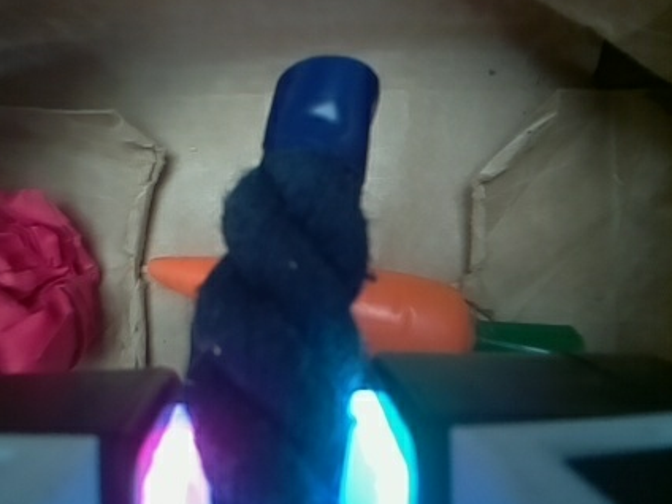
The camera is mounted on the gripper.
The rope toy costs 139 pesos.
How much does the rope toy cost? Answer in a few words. 139 pesos
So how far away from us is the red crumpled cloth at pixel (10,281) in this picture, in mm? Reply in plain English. 122 millimetres.
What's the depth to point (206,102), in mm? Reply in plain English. 161 millimetres or so.
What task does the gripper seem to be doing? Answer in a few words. Gripping a dark, twisted rope-like item
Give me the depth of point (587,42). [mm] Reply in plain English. About 164 millimetres from the camera.
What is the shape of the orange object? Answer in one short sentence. It is long and tapers to a point at its left end.
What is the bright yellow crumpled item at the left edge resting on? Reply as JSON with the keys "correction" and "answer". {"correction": "The crumpled item at the left edge is pinkish red, not yellow.", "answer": "a brown, cardboard-like surface"}
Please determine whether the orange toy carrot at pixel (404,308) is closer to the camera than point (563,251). yes
